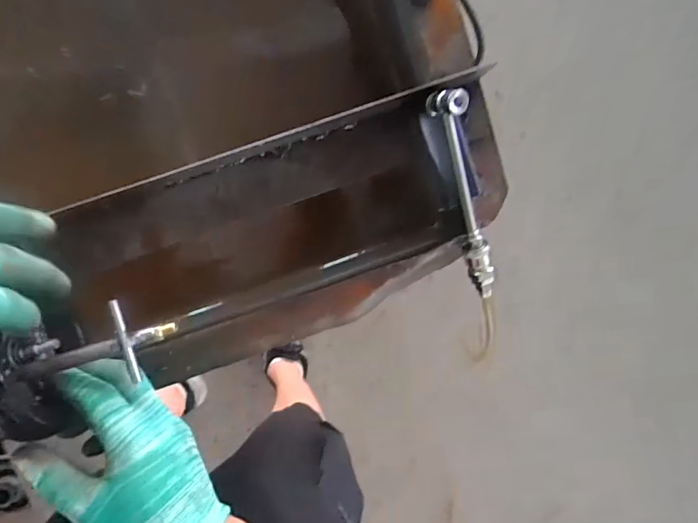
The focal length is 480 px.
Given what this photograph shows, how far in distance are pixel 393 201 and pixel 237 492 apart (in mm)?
396

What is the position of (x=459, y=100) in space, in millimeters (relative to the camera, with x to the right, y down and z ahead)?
(75, -110, 329)

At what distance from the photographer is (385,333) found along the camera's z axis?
3.923ft

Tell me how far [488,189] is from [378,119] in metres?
0.113

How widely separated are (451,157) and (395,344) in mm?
871

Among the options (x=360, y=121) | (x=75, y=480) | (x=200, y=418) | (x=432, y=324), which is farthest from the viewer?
(x=200, y=418)

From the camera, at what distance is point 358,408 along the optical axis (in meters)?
1.269

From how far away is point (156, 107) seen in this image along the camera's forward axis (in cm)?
57.3

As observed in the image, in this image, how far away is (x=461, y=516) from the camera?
4.203 feet

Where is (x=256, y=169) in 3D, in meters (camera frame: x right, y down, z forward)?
(-0.074, -0.074, 0.385)

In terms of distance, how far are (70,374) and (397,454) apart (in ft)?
3.571

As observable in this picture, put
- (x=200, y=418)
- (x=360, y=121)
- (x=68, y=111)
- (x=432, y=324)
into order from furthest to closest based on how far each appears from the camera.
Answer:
(x=200, y=418), (x=432, y=324), (x=68, y=111), (x=360, y=121)

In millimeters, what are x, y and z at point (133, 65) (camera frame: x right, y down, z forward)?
(-251, -229, 562)

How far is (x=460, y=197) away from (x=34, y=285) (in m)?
0.297

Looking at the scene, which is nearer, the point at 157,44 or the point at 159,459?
the point at 159,459

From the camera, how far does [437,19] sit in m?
0.381

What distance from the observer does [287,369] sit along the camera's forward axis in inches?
41.71

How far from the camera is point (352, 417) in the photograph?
1263 mm

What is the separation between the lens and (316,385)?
126.7cm

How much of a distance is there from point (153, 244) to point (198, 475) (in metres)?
0.176

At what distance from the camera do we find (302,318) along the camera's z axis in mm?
406

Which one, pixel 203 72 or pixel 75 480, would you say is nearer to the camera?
pixel 75 480
